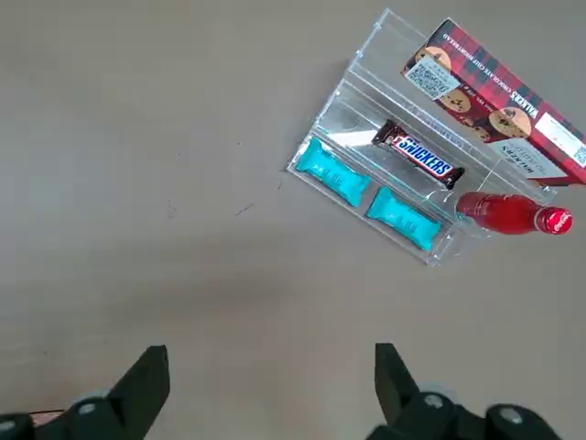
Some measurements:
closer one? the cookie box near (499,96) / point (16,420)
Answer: Pretty sure it's point (16,420).
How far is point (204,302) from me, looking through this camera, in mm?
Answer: Approximately 638 mm.
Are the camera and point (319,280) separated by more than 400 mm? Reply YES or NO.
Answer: YES
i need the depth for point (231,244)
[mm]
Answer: The camera is 627 mm from point (231,244).
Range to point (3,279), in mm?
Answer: 626 mm or so.
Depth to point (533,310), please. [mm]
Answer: Around 650 mm.
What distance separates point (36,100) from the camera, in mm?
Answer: Around 592 mm.
